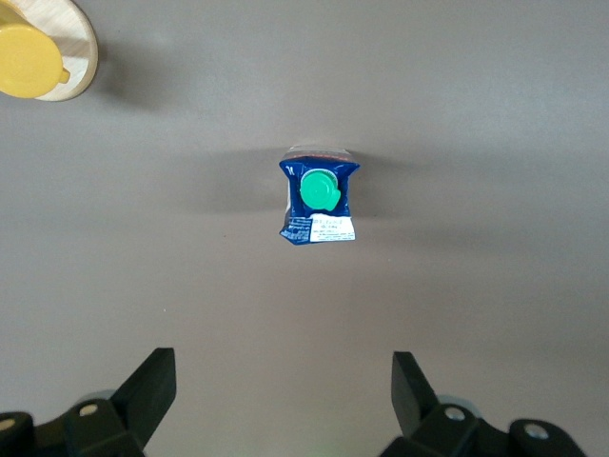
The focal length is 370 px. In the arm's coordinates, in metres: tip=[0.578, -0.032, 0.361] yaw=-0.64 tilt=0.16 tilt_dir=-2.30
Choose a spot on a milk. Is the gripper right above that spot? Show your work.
Milk: pixel (320, 195)
Spot straight below the gripper: (303, 214)
Error right in the image ≈ 0.020 m
Error up in the image ≈ 0.055 m
Image right, in the arm's axes = (cos(yaw), sin(yaw)) = (cos(-0.64), sin(-0.64)) = (0.802, -0.597)
Image up, in the arm's axes = (-sin(yaw), cos(yaw)) = (0.597, 0.802)
Move = error right × image right + error up × image up = 0.020 × (0.802, -0.597) + 0.055 × (0.597, 0.802) = (0.049, 0.032) m
Target = tip + move = (0.578, -0.032) + (0.049, 0.032) = (0.627, 0.000) m
Distance to move = √(0.049² + 0.032²) = 0.059 m
Lined up (within 0.02 m)? 0.059 ≥ 0.02, so no
